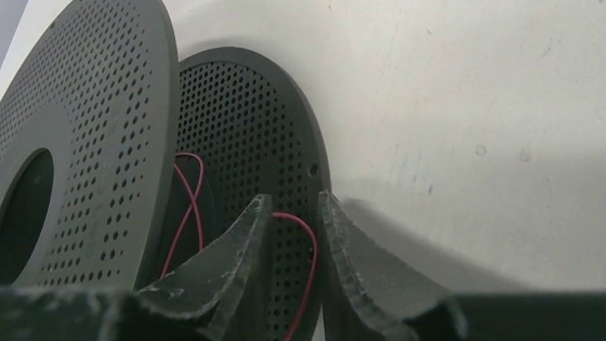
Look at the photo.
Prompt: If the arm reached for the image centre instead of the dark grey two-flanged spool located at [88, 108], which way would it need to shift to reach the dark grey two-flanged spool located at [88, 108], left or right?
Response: left

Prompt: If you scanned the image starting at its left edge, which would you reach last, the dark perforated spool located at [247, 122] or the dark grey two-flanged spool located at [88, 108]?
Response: the dark perforated spool

